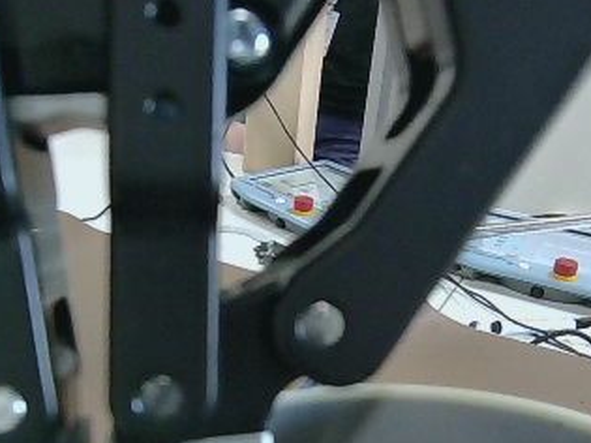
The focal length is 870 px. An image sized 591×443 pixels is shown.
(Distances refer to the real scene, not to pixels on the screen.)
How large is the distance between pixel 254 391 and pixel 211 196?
2.5 cm

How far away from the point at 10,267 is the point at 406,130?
49mm

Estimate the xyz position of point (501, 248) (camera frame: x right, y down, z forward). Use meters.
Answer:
(0.268, 0.036, 1.133)

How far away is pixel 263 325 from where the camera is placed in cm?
10.3

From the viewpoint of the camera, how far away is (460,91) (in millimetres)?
100

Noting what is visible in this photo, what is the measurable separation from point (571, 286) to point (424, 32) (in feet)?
3.281

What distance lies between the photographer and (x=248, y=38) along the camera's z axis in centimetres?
9.6

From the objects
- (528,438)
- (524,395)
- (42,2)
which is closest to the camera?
(42,2)

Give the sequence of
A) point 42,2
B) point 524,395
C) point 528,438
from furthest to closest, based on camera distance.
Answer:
point 524,395 > point 528,438 > point 42,2

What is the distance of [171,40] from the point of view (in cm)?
9.2

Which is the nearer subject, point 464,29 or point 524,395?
point 464,29

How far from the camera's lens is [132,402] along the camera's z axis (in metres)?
0.100

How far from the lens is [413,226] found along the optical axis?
4.06 inches

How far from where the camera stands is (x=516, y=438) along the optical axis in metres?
0.136

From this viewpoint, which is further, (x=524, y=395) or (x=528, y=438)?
(x=524, y=395)

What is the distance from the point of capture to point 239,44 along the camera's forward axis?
0.096 metres

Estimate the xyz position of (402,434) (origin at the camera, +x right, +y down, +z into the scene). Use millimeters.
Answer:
(18, 36, 143)

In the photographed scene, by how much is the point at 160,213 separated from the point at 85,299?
0.659m

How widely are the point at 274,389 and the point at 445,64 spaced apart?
4.3 cm

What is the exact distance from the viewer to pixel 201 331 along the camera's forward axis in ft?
0.326

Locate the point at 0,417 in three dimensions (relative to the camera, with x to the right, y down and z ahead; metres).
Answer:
(-0.034, 0.023, 0.098)

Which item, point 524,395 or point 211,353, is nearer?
point 211,353
